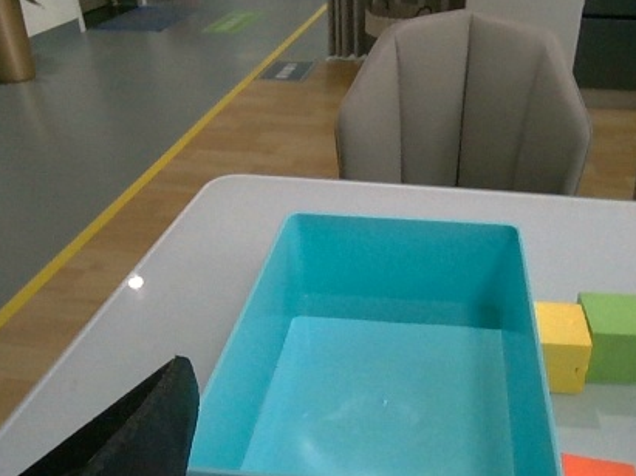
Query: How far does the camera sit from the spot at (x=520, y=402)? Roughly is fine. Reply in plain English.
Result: 485mm from the camera.
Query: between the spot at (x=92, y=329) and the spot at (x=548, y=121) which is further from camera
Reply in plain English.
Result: The spot at (x=548, y=121), it's more distant.
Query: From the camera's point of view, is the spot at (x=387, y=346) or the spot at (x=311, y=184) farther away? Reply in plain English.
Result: It's the spot at (x=311, y=184).
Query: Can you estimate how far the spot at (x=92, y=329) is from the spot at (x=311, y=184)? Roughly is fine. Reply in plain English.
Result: I get 410mm.
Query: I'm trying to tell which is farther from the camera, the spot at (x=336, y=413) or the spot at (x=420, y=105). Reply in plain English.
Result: The spot at (x=420, y=105) sits farther back.
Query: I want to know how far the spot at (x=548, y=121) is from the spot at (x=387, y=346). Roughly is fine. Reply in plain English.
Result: That's roughly 551mm.
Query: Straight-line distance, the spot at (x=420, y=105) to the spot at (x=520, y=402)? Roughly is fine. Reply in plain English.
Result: Straight line: 652mm.
